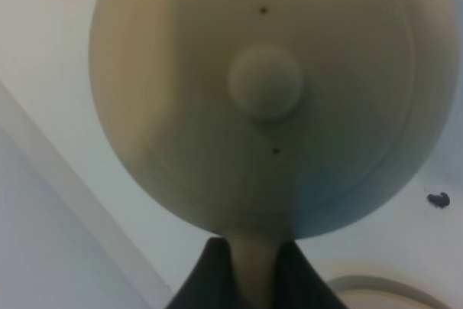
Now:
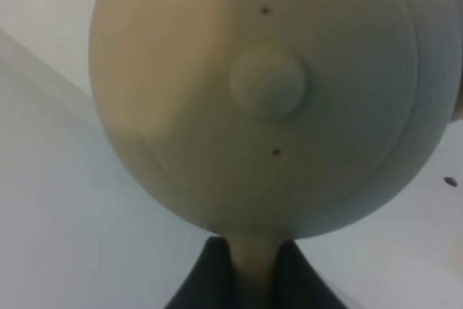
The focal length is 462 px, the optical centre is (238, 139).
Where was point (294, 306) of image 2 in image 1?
on the gripper
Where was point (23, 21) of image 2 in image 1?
out of view
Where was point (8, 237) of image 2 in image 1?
out of view
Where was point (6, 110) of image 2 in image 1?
out of view
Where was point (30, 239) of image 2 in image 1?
out of view
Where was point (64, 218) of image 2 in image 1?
out of view
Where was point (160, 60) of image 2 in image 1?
out of view
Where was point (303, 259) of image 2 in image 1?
on the gripper
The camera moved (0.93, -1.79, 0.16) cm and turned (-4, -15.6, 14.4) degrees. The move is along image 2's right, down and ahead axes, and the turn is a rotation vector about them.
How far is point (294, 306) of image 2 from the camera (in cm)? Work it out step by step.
In image 1: it moves with the camera, so can't triangulate
Depth by eye ≈ 8.7 cm
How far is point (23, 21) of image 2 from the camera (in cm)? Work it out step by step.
In image 1: out of view, so can't triangulate
Depth by eye ≈ 34.5 cm
